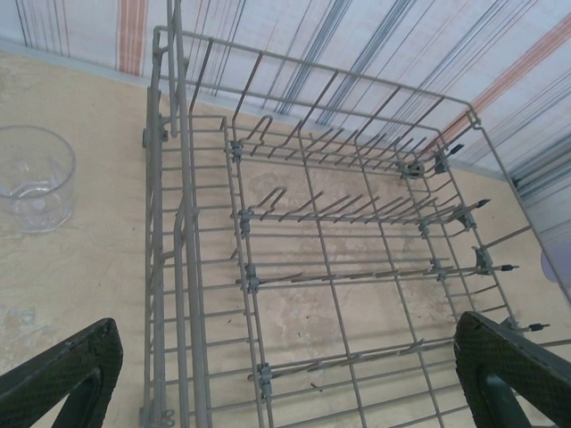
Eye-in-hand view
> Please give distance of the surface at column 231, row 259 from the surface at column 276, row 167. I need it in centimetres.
19.0 cm
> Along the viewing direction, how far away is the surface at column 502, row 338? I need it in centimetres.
7.3 cm
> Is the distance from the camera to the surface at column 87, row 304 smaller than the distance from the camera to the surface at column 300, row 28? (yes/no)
yes
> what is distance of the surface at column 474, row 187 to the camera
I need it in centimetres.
75.2 cm
